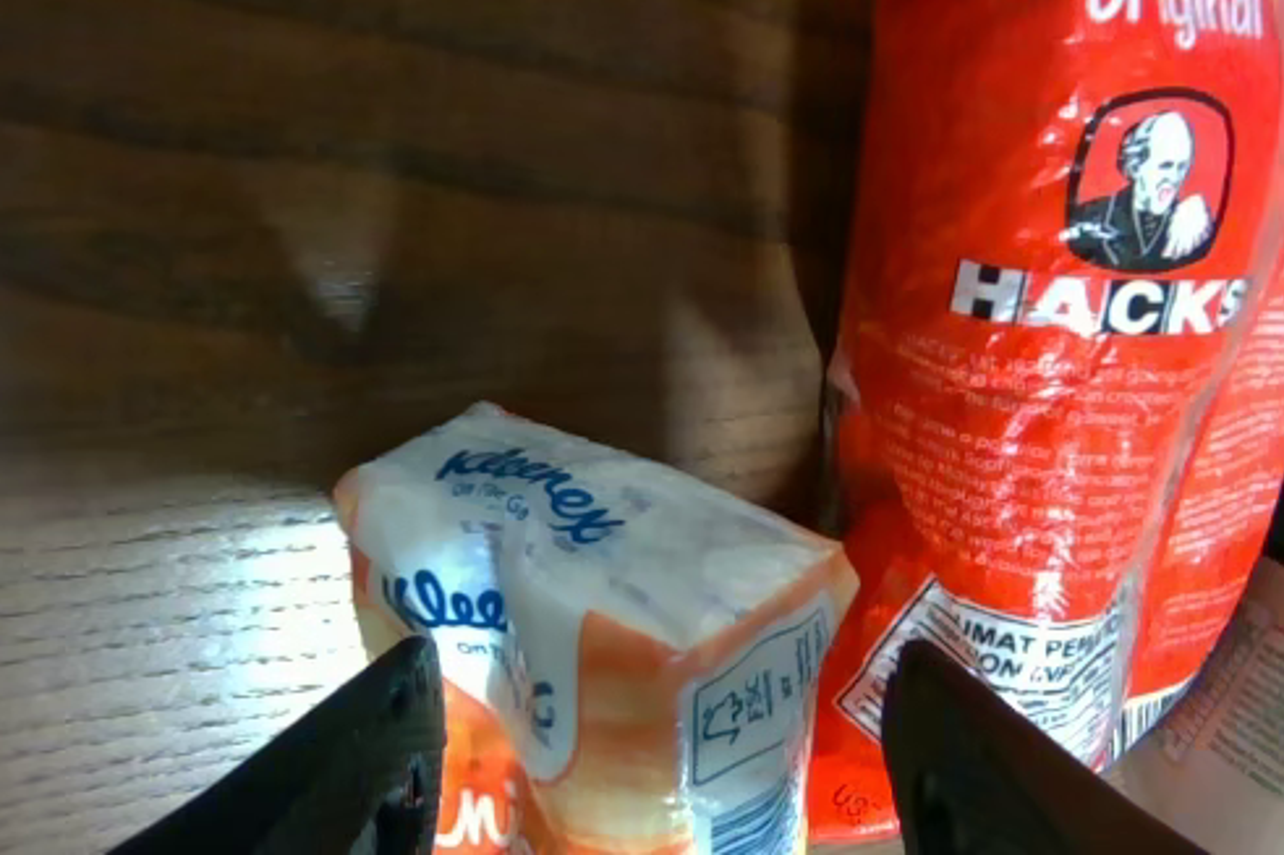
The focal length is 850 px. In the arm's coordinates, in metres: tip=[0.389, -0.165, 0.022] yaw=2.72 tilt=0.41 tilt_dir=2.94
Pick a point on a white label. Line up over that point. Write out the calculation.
White label: pixel (1044, 662)
Spot straight below the gripper: (648, 685)
Error right in the image ~ 0.042 m
Error up in the image ~ 0.002 m
Image right, in the arm's axes = (cos(yaw), sin(yaw)) = (cos(2.72), sin(2.72)) = (-0.912, 0.409)
Image up, in the arm's axes = (-sin(yaw), cos(yaw)) = (-0.409, -0.912)
Move = error right * image right + error up * image up = 0.042 * (-0.912, 0.409) + 0.002 * (-0.409, -0.912) = (-0.039, 0.015) m
New position = tip + move = (0.389, -0.165) + (-0.039, 0.015) = (0.350, -0.150) m
Distance to move = sqrt((-0.039)**2 + 0.015**2) = 0.042 m
Lined up to begin with (within 0.02 m)? 0.042 >= 0.02, so no
